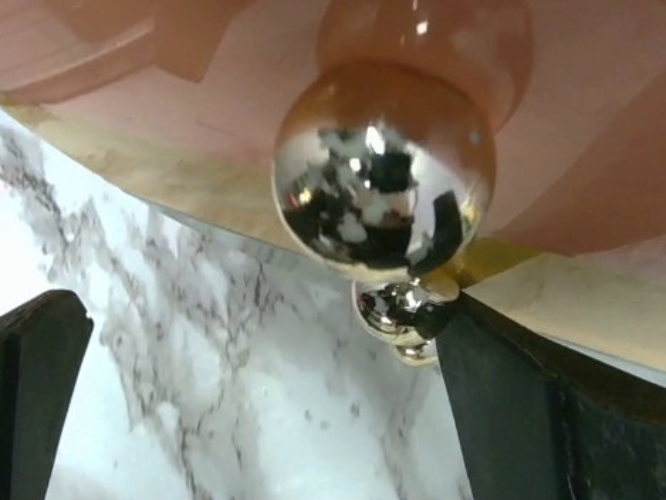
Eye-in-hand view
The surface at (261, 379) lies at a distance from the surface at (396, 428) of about 6.1 centimetres.
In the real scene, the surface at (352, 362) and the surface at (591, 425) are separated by 19.2 centimetres, point to point.
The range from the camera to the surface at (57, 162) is 32.1 centimetres.
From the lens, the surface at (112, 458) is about 27.8 centimetres away.
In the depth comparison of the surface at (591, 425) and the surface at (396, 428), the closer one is the surface at (591, 425).
